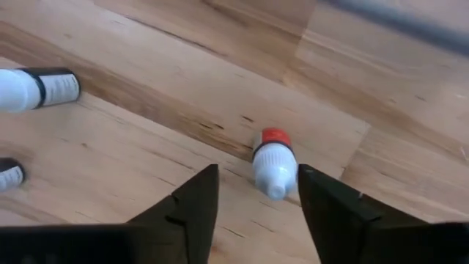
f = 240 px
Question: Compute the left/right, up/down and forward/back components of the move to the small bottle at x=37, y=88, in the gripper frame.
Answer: Move 10cm left, 4cm up and 1cm forward.

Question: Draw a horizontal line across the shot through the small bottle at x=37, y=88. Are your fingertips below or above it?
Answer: The fingertips appear below the small bottle at x=37, y=88 in the shot.

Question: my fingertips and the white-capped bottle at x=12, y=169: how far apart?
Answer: My estimate: 15cm.

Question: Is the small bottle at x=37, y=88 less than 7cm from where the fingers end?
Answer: Nope.

